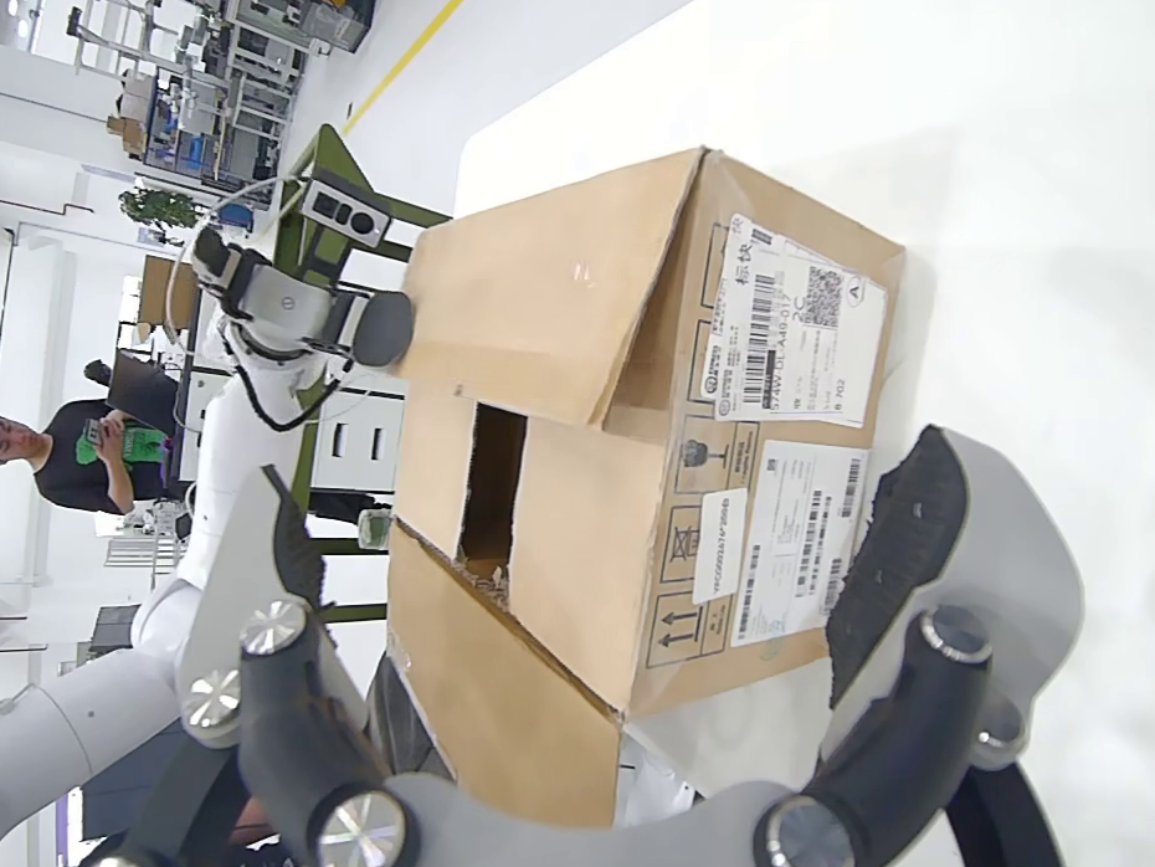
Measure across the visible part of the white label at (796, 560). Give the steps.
Physical size ≈ 9.9 cm
Endpoints: (783, 635), (816, 445)
Size in pixels = √((816 - 783)² + (635 - 445)²) = 193 px
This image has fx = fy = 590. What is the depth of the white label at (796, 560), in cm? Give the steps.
Depth = focal length × physical size / size in pixels = 590 × 9.9 / 193 = 30.3 cm
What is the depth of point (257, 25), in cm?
378.6
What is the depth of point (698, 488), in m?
0.25
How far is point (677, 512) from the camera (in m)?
0.24
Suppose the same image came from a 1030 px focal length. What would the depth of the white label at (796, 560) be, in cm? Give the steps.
Depth = focal length × physical size / size in pixels = 1030 × 9.9 / 193 = 52.8 cm
